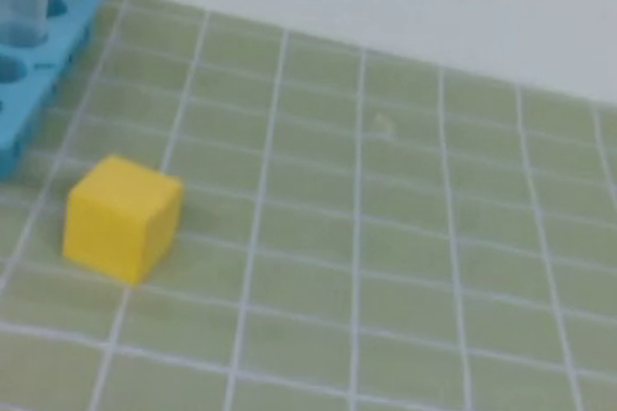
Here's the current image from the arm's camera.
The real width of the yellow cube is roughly 2.0 inches.
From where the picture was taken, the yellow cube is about 17.8 inches away.
